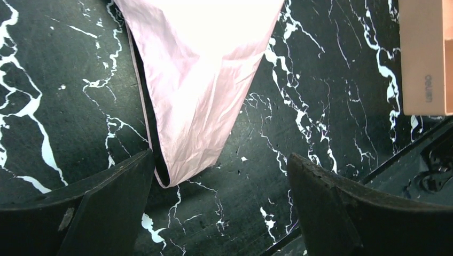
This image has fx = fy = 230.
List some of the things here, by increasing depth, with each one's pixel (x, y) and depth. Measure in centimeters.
1. pink striped cloth: [201, 59], 13.3 cm
2. beige plastic box: [426, 26], 25.6 cm

